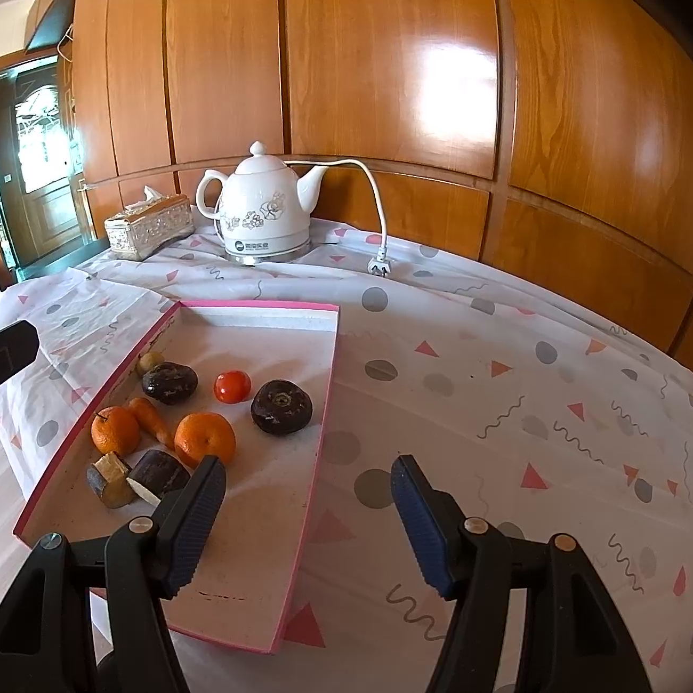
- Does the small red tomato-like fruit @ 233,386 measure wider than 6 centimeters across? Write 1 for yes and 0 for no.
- 0
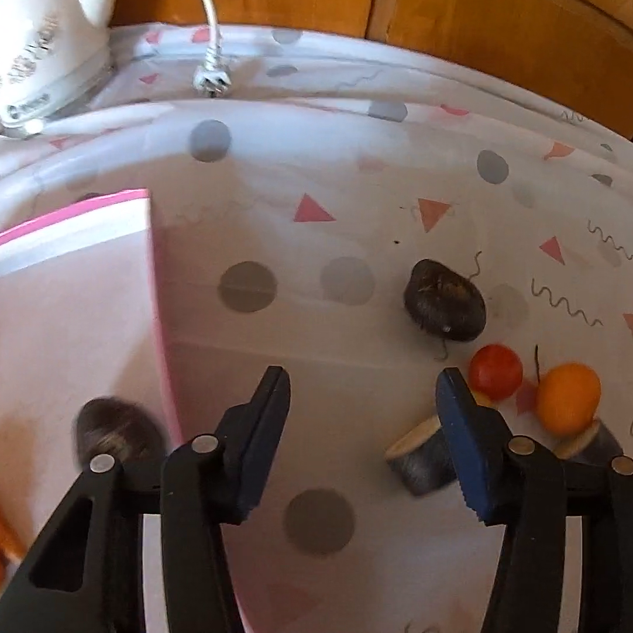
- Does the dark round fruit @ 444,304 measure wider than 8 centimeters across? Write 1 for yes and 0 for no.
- 0
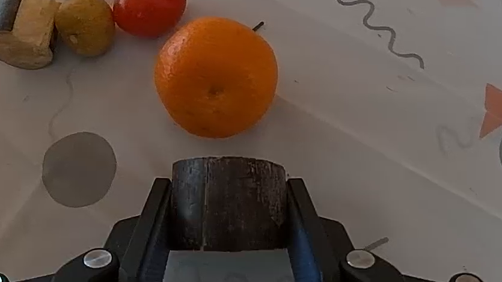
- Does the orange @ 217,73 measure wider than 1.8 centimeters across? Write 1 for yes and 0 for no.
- 1
